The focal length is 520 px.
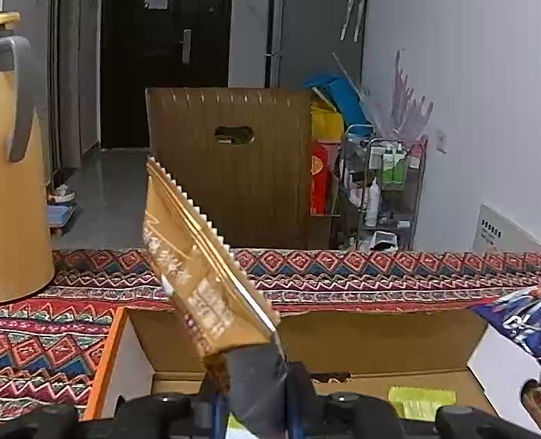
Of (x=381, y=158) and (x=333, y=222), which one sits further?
(x=333, y=222)

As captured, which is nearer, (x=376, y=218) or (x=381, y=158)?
(x=381, y=158)

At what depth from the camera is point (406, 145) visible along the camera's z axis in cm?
212.2

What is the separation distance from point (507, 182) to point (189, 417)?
5.082ft

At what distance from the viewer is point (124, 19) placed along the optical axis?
14.310ft

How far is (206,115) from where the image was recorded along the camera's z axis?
1.155 m

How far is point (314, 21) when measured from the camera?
2.886m

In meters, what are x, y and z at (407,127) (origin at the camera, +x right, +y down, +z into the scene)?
(0.622, -0.424, 2.282)

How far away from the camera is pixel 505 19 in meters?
1.423

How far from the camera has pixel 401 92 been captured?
2.354 m

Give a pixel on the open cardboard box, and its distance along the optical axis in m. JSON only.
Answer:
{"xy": [336, 332], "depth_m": 0.414}

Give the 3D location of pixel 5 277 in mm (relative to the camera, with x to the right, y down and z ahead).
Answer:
(-284, 59, 502)

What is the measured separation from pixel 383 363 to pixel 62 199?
2.749 meters

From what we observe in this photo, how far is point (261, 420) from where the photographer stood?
12.1 cm

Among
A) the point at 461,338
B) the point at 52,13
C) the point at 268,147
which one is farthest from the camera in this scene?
the point at 52,13

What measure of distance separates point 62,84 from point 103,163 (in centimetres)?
79.2

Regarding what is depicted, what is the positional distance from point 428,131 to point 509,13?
715mm

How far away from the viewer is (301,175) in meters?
1.241
